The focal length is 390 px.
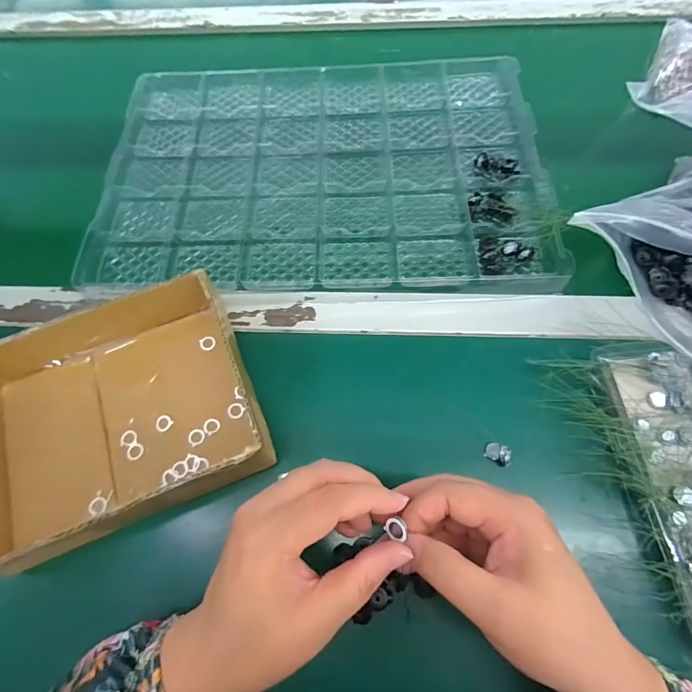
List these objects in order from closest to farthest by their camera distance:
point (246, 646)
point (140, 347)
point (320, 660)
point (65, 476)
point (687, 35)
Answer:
point (246, 646)
point (320, 660)
point (65, 476)
point (140, 347)
point (687, 35)

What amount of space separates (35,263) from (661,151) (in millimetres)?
748

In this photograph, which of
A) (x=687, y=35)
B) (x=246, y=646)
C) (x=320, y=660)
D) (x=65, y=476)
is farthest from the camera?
(x=687, y=35)

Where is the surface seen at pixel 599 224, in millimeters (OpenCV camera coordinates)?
(157, -75, 244)

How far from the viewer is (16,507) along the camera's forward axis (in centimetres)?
29.9

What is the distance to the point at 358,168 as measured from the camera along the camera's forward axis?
432mm

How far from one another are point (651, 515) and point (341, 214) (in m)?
0.35

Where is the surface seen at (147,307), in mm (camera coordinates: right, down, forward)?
(-157, -31, 313)

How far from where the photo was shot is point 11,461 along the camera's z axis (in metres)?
0.31

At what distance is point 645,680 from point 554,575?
5.7cm

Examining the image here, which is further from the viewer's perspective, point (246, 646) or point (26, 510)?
point (26, 510)

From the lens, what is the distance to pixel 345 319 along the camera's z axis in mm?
353

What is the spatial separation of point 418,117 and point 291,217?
0.674 feet

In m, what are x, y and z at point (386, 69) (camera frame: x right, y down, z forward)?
(0.048, -0.333, 0.476)

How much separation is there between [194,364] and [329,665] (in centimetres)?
25.3

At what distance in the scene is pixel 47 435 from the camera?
31.8cm

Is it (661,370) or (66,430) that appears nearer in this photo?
(661,370)

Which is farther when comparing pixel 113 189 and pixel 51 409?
pixel 113 189

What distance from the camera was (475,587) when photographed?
0.588 ft

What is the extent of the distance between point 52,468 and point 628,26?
2.650 feet

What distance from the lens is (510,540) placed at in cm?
18.8

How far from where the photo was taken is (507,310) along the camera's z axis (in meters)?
0.34

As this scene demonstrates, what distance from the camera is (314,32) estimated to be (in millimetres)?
538
